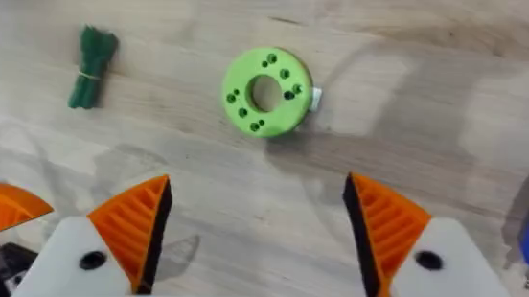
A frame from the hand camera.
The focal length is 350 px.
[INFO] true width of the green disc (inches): 3.5
